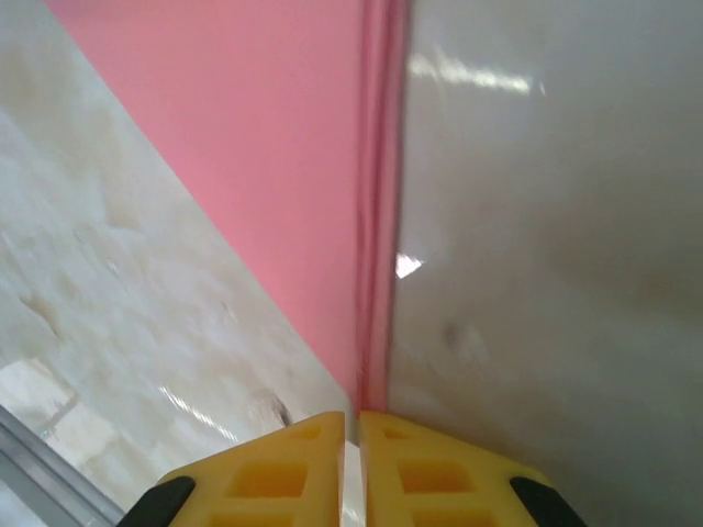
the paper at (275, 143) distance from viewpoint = 7.9 cm.
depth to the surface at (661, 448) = 6.3 cm.
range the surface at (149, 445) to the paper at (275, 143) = 12.0 cm.
